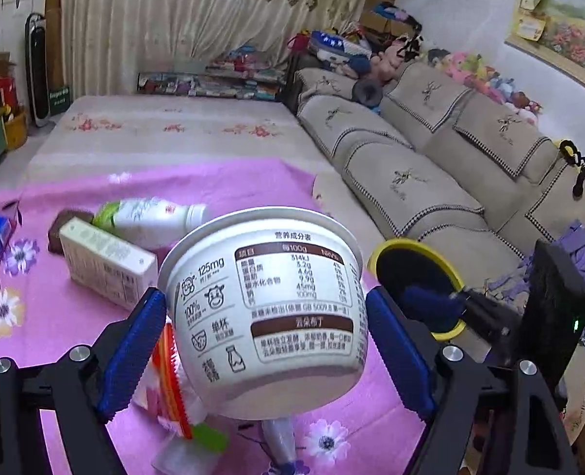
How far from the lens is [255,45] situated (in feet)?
7.913

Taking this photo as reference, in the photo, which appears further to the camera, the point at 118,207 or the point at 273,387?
the point at 118,207

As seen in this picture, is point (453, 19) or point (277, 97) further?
point (277, 97)

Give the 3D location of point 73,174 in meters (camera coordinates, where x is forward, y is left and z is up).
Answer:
(1.160, 1.078, 0.299)

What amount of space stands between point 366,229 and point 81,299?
130.1 cm

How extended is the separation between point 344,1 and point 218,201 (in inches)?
115.12

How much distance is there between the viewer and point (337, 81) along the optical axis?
2.050 meters

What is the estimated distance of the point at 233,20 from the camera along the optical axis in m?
2.166

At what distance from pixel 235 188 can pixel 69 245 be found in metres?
0.288

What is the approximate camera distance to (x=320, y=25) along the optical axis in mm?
2375

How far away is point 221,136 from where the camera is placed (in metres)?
1.749

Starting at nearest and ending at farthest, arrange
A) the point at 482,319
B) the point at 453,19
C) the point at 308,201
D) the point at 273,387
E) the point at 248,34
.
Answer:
the point at 273,387 < the point at 482,319 < the point at 308,201 < the point at 453,19 < the point at 248,34

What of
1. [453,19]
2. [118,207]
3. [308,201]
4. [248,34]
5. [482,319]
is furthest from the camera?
[248,34]

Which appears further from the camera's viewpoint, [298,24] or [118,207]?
[298,24]

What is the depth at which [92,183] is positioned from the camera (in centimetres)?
38.3

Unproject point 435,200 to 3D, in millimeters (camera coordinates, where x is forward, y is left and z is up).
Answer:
(1206, -636, 150)

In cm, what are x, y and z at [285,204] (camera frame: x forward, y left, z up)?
(50.0, 1.1, 5.5)

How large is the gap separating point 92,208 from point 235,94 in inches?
89.09

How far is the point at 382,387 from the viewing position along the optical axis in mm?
316

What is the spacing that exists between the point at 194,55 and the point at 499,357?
2.982m

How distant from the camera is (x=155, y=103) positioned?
1.954 m

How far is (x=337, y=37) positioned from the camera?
2015 mm

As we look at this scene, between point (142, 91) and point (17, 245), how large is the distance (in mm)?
2327
